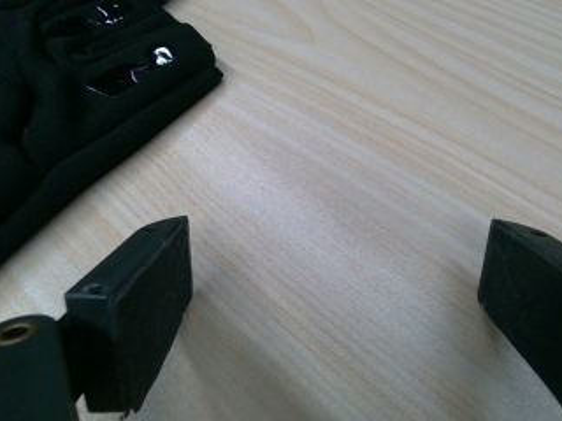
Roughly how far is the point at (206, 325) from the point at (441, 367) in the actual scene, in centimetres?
Roughly 6.1 centimetres.
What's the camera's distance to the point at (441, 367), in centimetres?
It's 9.4 centimetres away.
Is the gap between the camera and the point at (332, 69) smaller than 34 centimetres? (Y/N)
Y
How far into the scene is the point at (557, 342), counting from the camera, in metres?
The point at (557, 342) sits about 0.065 metres away.
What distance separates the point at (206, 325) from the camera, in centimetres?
It's about 10.1 centimetres away.
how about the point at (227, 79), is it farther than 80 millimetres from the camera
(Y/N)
Y
